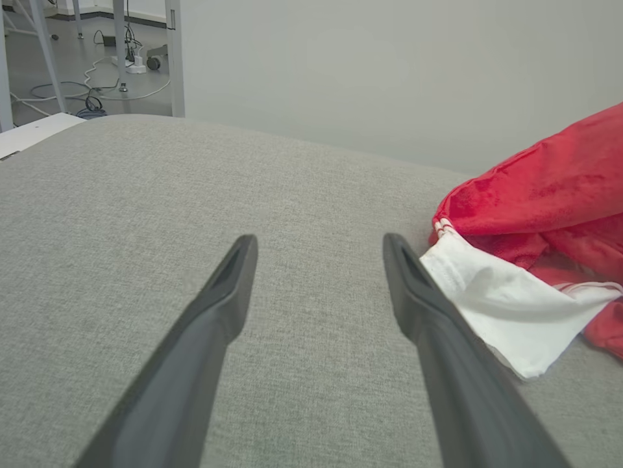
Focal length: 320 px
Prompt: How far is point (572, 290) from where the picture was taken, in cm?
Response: 23.6 centimeters

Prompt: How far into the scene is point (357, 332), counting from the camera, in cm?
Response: 21.2 centimeters

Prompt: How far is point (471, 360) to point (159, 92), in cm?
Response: 174.1 centimeters

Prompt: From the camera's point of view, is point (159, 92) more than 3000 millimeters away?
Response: no

